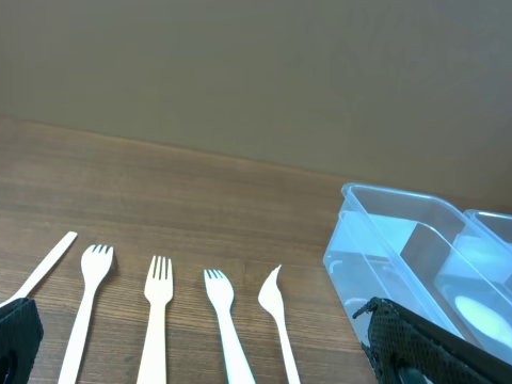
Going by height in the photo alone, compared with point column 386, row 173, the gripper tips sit lower.
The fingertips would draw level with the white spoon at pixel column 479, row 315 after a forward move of 7 inches.
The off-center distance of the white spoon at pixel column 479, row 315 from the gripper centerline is 11 inches right.
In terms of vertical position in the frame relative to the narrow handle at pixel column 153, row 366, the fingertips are further up.
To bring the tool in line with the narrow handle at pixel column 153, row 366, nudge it left.
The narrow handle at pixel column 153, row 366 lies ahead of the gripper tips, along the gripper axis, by 4 inches.
